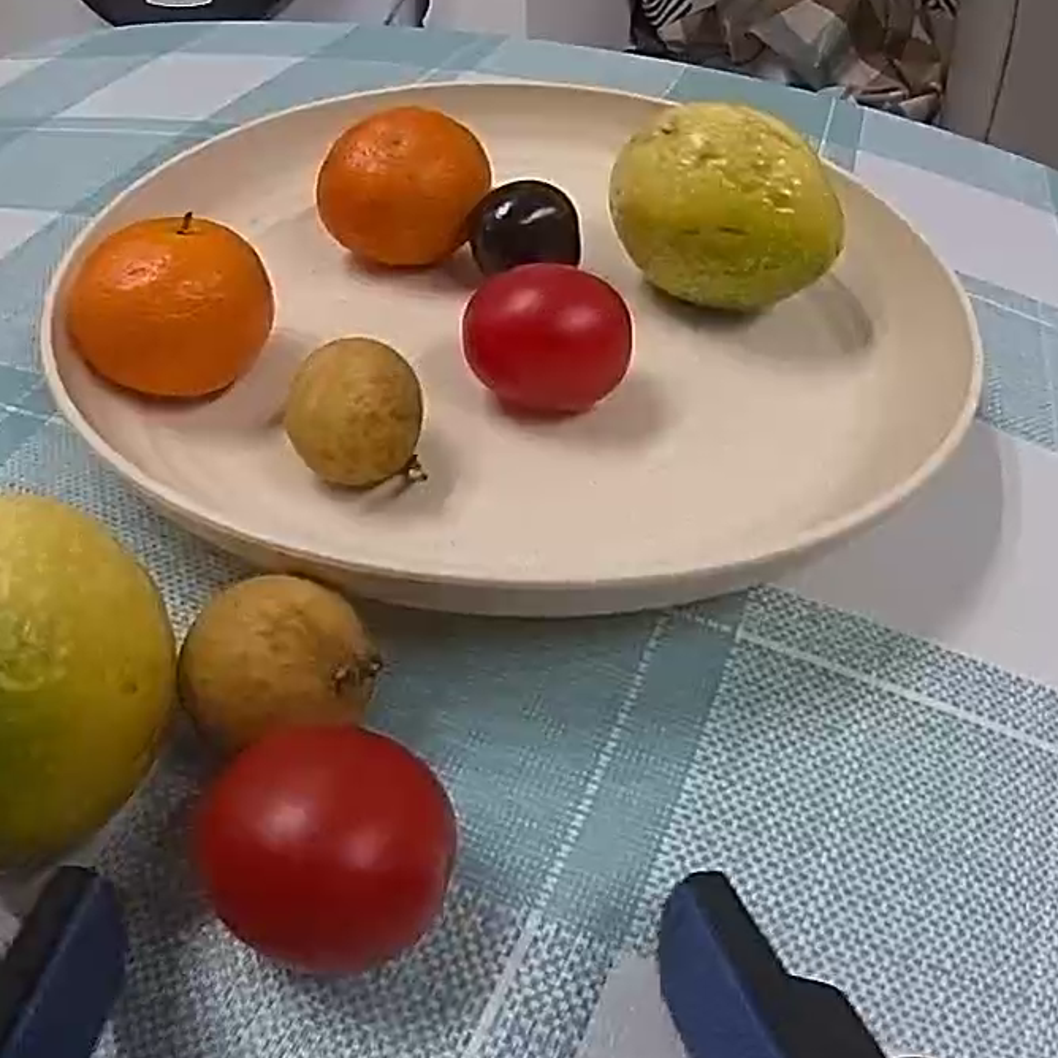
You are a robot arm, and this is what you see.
Zoomed in at the bottom of this image and scrolling up, which of the red tomato @ (328,848) or the small brown fruit @ (276,661) comes into view first?
the red tomato
Would the left arm have the shorter reach to the red tomato @ (328,848), if arms stood at the photo's left and right edges?
yes
To drag a selection box from the center of the small brown fruit @ (276,661) to the center of the red tomato @ (328,848) in top-origin pixel coordinates, would the y displacement be positive or negative?
positive
